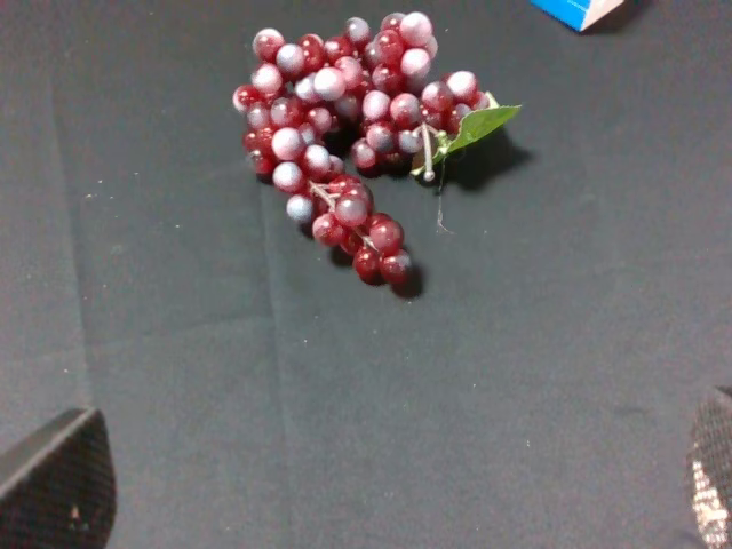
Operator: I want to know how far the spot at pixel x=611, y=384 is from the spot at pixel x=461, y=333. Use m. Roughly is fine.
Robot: Best guess: 0.08 metres.
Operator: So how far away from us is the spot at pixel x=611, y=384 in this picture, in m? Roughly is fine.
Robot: Around 0.38 metres.
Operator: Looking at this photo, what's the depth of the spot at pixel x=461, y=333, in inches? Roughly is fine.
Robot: Close to 15 inches.
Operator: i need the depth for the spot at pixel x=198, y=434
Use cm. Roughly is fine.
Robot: It's about 36 centimetres away.
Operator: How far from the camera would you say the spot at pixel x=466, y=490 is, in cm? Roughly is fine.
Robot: 35 centimetres, roughly.
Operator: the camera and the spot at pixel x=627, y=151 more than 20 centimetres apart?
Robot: Yes
